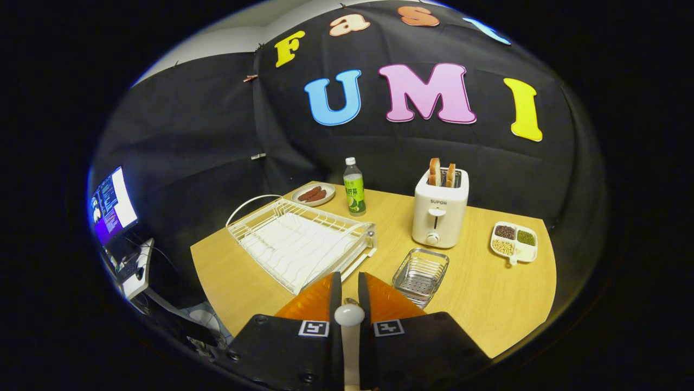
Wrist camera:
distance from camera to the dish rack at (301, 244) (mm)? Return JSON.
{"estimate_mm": 462}
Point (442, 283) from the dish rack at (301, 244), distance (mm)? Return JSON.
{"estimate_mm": 369}
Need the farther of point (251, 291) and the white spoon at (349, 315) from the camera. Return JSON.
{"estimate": "point (251, 291)"}
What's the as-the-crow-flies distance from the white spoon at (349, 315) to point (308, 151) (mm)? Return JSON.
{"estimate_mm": 933}
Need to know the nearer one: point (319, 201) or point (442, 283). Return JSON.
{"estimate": "point (442, 283)"}
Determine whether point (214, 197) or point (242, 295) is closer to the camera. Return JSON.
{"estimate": "point (242, 295)"}
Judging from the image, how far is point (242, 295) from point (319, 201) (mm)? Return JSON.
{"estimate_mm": 462}
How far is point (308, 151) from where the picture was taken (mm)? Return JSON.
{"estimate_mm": 893}
